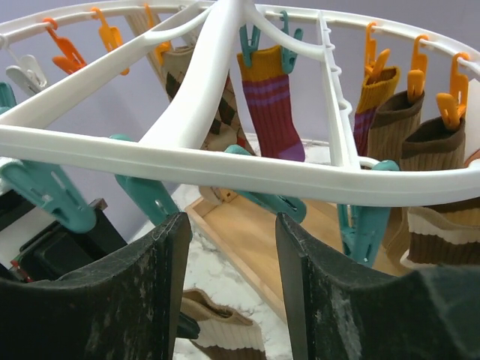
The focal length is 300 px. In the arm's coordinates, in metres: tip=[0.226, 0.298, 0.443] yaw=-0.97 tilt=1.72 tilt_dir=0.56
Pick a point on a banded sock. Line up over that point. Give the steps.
Banded sock: at (376, 93)
Going straight down, the gripper lands at: (230, 220)
Error right in the image ~ 0.145 m
Error up in the image ~ 0.221 m
Image right, in the arm's axes = (cos(yaw), sin(yaw)) = (cos(-0.97), sin(-0.97)) = (0.565, -0.825)
Image up, in the arm's axes = (-sin(yaw), cos(yaw)) = (0.825, 0.565)
Move = error right * image right + error up * image up = 0.145 * (0.565, -0.825) + 0.221 * (0.825, 0.565) = (0.264, 0.005) m
Goal = tip + move = (0.226, 0.298) + (0.264, 0.005) = (0.490, 0.303) m
Length of the move = sqrt(0.264**2 + 0.005**2) = 0.264 m
Already lined up (within 0.02 m)? 0.264 >= 0.02, so no
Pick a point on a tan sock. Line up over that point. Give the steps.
Tan sock: at (229, 335)
Going straight down, the gripper lands at: (230, 220)
Error right in the image ~ -0.033 m
Error up in the image ~ -0.013 m
Image right, in the arm's axes = (cos(yaw), sin(yaw)) = (cos(-0.97), sin(-0.97)) = (0.565, -0.825)
Image up, in the arm's axes = (-sin(yaw), cos(yaw)) = (0.825, 0.565)
Move = error right * image right + error up * image up = -0.033 * (0.565, -0.825) + (-0.013) * (0.825, 0.565) = (-0.029, 0.020) m
Goal = tip + move = (0.226, 0.298) + (-0.029, 0.020) = (0.197, 0.318) m
Length of the move = sqrt((-0.029)**2 + 0.020**2) = 0.035 m
Already lined up (within 0.02 m)? 0.035 >= 0.02, so no
